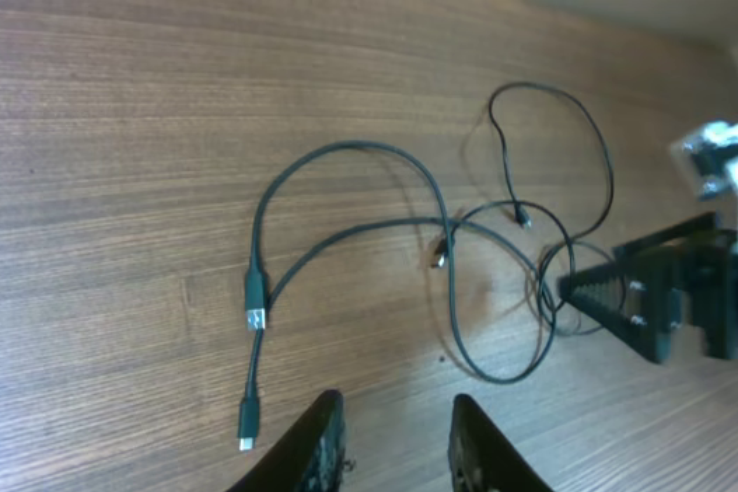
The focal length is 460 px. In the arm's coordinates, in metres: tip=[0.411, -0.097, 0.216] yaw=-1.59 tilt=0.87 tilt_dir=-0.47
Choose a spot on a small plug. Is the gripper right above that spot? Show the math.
Small plug: pixel (248, 425)
Spot straight below the gripper: (236, 399)
Gap right in the image ≈ 0.008 m
Gap up in the image ≈ -0.016 m
Image right, in the arm's axes = (cos(yaw), sin(yaw)) = (cos(-1.59), sin(-1.59)) = (-0.019, -1.000)
Image up, in the arm's axes = (-sin(yaw), cos(yaw)) = (1.000, -0.019)
Move = gap right × image right + gap up × image up = 0.008 × (-0.019, -1.000) + (-0.016) × (1.000, -0.019) = (-0.016, -0.008) m
New position = tip + move = (0.411, -0.097) + (-0.016, -0.008) = (0.395, -0.105) m
Length of the move = √((-0.016)² + (-0.008)²) = 0.018 m
Lined up (within 0.02 m)? 0.018 < 0.02, so yes
